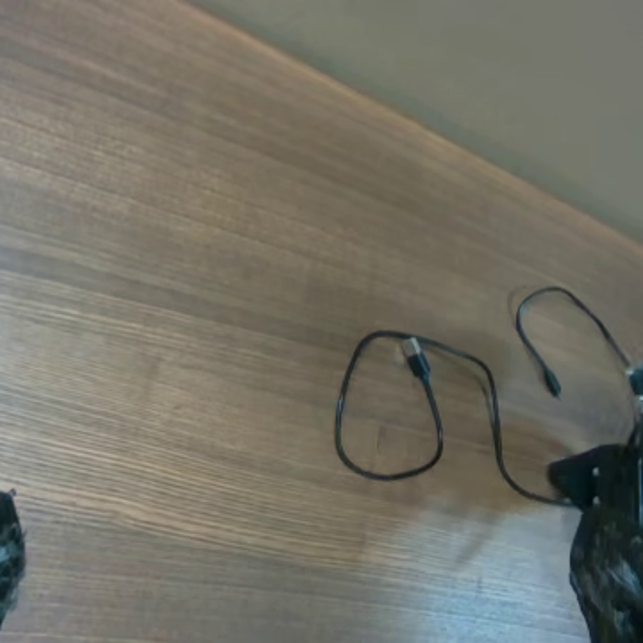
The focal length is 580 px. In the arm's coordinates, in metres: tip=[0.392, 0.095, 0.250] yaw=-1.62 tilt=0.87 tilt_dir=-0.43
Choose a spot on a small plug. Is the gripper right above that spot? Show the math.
Small plug: pixel (413, 350)
Where the gripper would land: (109, 523)
Error right in the image ≈ 0.212 m
Error up in the image ≈ 0.131 m
Image right, in the arm's axes = (cos(yaw), sin(yaw)) = (cos(-1.62), sin(-1.62)) = (-0.049, -0.999)
Image up, in the arm's axes = (-sin(yaw), cos(yaw)) = (0.999, -0.049)
Move = error right · image right + error up · image up = 0.212 · (-0.049, -0.999) + 0.131 · (0.999, -0.049) = (0.120, -0.218) m
New position = tip + move = (0.392, 0.095) + (0.120, -0.218) = (0.512, -0.123) m
Distance to move = √(0.120² + (-0.218)²) = 0.249 m
Lined up (within 0.02 m)? 0.249 ≥ 0.02, so no
